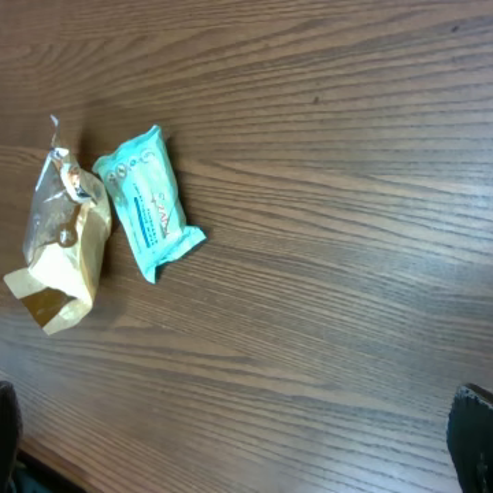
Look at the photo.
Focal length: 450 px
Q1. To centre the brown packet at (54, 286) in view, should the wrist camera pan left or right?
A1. left

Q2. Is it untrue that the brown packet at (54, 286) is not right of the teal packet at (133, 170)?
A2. no

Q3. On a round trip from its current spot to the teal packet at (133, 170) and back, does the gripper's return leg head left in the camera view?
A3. no

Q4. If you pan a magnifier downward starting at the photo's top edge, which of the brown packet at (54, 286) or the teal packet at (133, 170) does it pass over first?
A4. the teal packet

